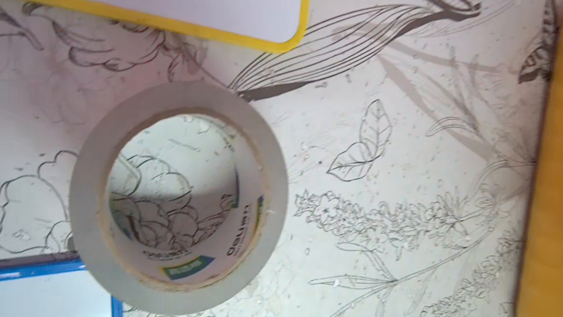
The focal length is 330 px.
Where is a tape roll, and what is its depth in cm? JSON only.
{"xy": [183, 279], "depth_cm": 16.7}
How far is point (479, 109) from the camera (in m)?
0.296
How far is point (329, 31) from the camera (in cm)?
23.3
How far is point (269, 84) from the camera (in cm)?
22.0
